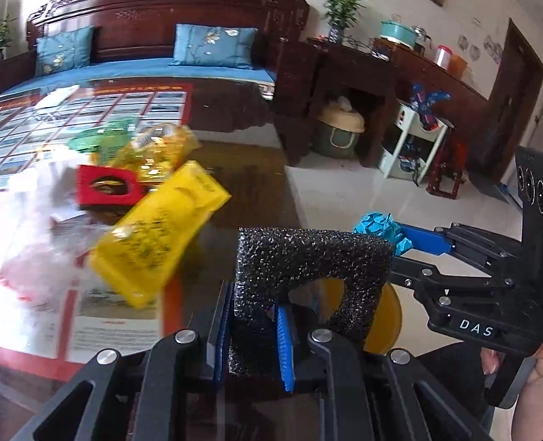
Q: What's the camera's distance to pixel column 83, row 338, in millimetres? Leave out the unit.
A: 133
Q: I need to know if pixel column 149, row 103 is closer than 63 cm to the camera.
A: yep
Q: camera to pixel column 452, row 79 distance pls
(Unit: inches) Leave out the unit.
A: 54.7
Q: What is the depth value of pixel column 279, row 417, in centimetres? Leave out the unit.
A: 13.2
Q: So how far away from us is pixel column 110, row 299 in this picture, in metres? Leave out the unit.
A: 0.163
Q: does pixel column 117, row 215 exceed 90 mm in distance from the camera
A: yep
